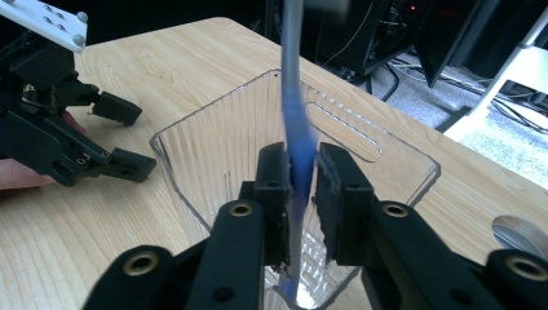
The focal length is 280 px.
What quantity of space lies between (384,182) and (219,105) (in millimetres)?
100

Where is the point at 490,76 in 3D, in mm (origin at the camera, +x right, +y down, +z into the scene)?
(1339, -481, 1720)

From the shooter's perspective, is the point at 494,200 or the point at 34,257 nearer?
the point at 34,257

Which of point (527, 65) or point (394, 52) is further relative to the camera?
point (394, 52)

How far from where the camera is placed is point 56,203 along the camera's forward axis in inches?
8.90

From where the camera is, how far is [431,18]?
1.632 m

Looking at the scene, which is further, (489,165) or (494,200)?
(489,165)

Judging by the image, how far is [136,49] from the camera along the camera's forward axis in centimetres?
42.7

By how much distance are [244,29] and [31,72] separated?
0.394m

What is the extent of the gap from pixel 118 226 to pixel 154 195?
0.119 ft

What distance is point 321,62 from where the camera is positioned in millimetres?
1674

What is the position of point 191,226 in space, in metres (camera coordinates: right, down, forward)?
(-0.046, 0.041, 0.158)

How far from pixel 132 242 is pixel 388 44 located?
1.803m

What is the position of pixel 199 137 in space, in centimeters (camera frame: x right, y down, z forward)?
(-4.2, -1.0, 16.0)

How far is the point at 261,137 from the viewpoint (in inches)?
8.04

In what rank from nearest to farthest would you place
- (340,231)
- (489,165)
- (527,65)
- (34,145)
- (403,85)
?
1. (340,231)
2. (34,145)
3. (489,165)
4. (527,65)
5. (403,85)

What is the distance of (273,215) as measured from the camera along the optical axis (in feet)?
0.247

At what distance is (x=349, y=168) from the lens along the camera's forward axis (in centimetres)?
8.4

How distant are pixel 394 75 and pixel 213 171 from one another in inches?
70.16

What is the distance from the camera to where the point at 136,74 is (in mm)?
380

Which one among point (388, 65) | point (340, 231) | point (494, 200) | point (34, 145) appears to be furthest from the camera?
point (388, 65)

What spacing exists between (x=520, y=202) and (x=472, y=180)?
1.68 inches

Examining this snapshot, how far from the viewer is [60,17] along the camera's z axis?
0.186 metres
